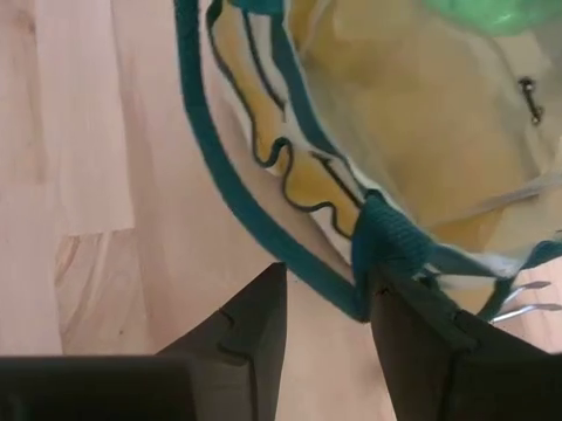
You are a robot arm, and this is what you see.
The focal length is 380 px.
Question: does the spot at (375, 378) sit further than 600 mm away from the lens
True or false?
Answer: False

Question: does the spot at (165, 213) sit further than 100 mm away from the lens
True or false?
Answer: True

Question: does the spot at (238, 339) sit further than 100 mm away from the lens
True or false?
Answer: False

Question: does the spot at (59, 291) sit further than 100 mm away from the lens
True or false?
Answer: True

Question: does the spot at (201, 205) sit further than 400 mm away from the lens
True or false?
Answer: False

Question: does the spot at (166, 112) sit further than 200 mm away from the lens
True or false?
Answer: True

